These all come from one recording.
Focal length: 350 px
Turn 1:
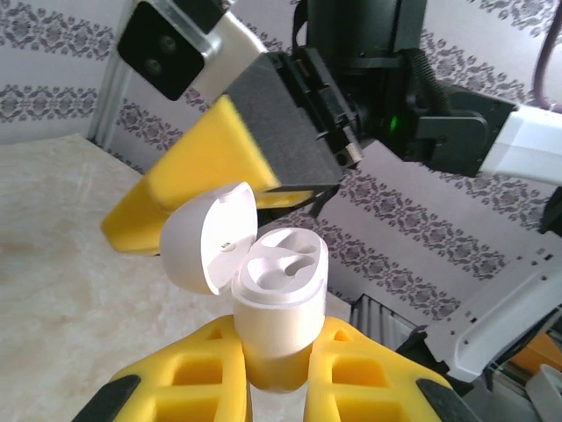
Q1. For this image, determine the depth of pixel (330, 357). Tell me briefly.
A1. Maybe 7.0 centimetres.

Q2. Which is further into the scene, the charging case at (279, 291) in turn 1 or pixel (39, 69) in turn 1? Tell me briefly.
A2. pixel (39, 69) in turn 1

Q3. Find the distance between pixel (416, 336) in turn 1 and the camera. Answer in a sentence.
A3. I'd estimate 45.7 centimetres.

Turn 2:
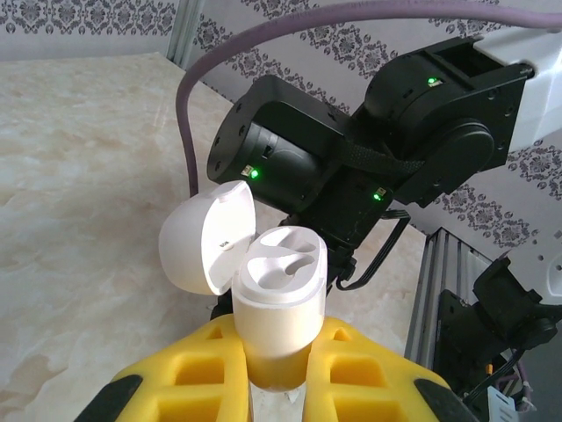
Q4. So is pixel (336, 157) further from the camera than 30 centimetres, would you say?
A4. No

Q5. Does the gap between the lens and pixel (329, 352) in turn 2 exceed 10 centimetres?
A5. No

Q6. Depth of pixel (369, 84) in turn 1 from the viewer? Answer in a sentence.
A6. It's about 24.1 centimetres away.

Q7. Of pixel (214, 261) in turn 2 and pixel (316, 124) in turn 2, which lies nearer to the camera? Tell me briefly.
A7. Looks like pixel (214, 261) in turn 2.

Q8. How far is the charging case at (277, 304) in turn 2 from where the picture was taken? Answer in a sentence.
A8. It's about 7.2 centimetres away.

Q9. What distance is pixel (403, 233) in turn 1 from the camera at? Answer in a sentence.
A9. I'd estimate 72.2 centimetres.

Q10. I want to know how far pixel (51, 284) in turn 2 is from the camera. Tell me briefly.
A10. Somewhere near 30.6 centimetres.

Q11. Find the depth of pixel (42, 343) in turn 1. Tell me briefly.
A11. About 36.3 centimetres from the camera.

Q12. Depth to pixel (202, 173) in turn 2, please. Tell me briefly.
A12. Approximately 51.9 centimetres.

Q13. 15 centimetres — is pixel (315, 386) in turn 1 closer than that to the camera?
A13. Yes

